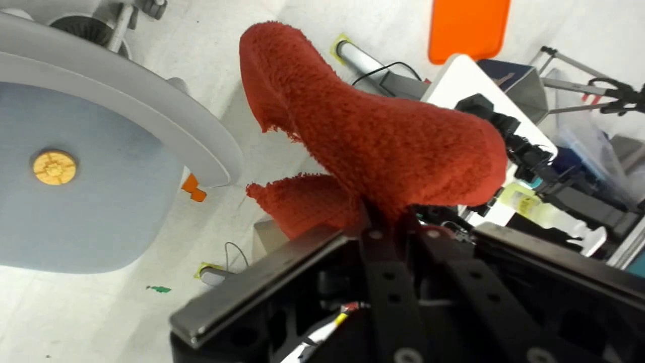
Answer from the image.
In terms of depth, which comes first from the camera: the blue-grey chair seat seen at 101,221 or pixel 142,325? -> the blue-grey chair seat seen at 101,221
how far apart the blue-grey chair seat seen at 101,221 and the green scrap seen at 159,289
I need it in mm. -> Straight line: 739 mm.
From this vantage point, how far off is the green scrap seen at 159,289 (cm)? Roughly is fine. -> 149 cm.
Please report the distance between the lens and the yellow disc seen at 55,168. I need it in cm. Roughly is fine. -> Close to 76 cm.
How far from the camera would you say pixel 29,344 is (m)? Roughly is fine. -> It's roughly 1.37 m from the lens.
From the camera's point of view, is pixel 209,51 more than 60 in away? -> No
